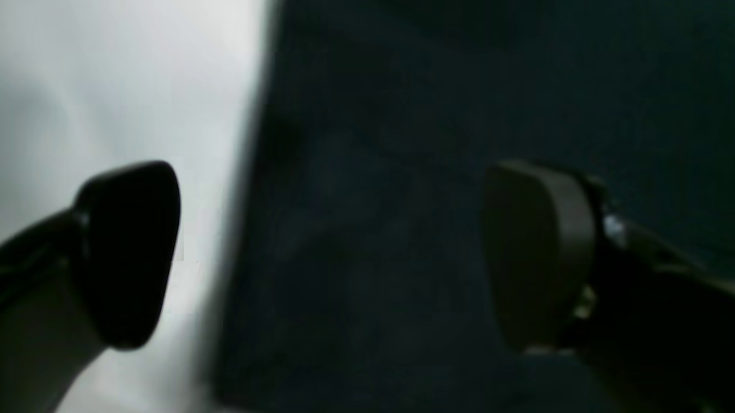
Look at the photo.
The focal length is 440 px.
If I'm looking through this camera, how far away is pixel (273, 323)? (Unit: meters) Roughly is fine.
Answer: Roughly 0.21 m from the viewpoint.
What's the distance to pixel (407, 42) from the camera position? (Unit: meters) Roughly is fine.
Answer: Estimated at 0.23 m.
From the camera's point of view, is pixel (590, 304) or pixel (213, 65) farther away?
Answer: Pixel (213, 65) is the farther one.
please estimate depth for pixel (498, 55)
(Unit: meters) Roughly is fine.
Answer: It's about 0.24 m away.
